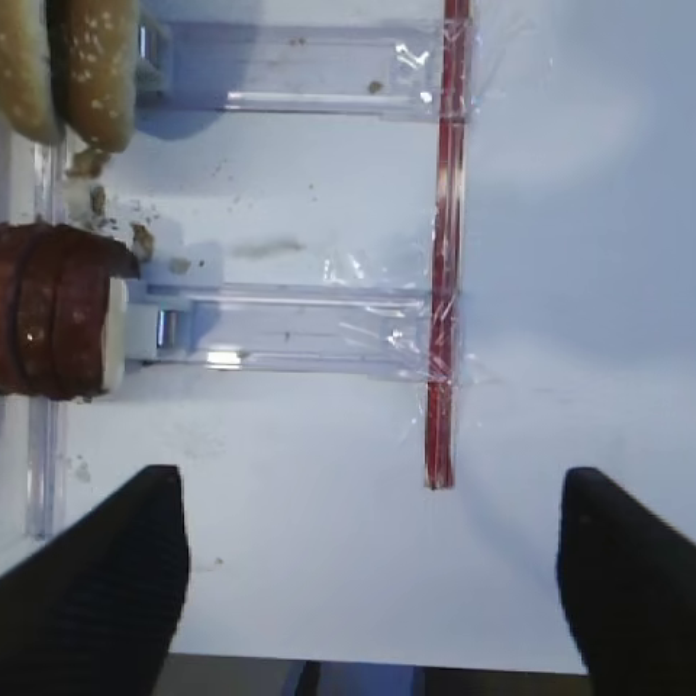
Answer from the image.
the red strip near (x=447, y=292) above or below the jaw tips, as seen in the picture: Above.
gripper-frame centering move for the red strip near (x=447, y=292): Right 1.3 in, then down 0.8 in.
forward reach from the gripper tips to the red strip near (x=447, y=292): 7.0 in.
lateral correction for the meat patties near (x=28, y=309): Left 4.5 in.
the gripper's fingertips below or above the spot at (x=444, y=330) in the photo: Below.
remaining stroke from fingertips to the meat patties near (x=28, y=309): 4.9 in.
